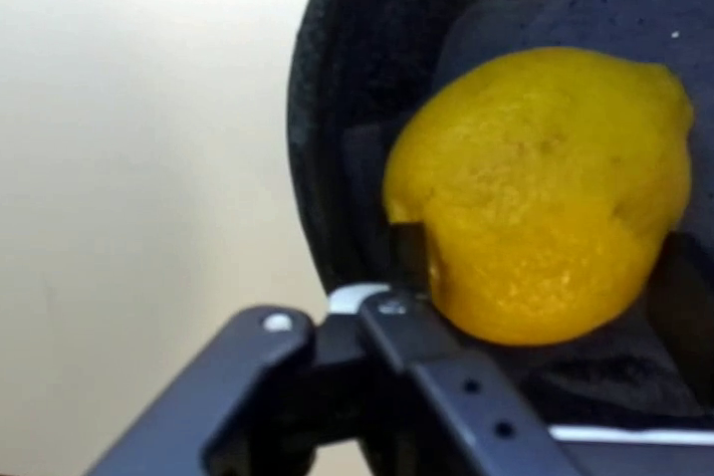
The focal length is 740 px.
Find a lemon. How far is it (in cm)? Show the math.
Pixel: (538, 171)
Endpoints: (383, 191), (686, 201)
Span in the image = sqrt((686 - 383)**2 + (201 - 191)**2) = 303 px
Physical span ~ 6.7 cm
Distance = focal length * physical span / span in the image = 740 * 6.7 / 303 = 16.4 cm
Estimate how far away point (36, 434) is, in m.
0.240
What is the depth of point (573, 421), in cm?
19.0
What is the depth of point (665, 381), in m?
0.197
